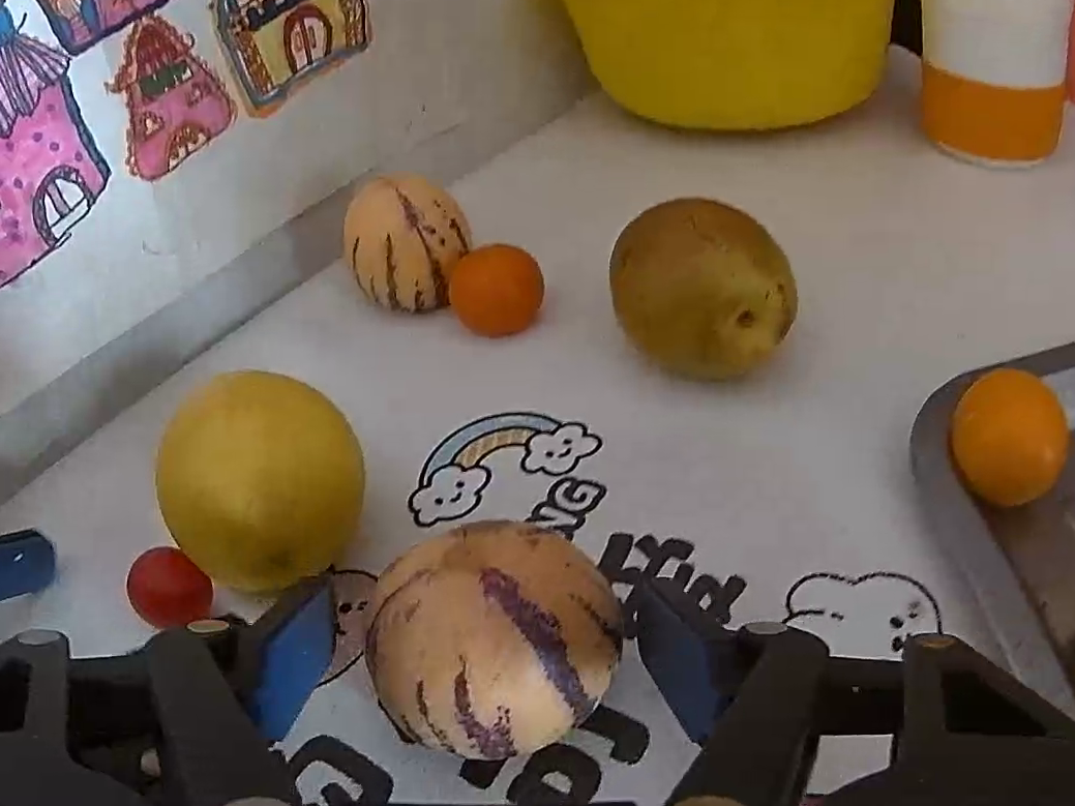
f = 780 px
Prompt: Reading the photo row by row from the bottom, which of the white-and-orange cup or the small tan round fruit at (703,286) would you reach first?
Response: The small tan round fruit.

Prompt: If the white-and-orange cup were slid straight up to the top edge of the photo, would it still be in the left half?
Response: No.

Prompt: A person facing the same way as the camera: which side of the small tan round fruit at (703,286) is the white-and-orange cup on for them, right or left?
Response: Right.

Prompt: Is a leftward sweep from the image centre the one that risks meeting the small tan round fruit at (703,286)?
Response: No.

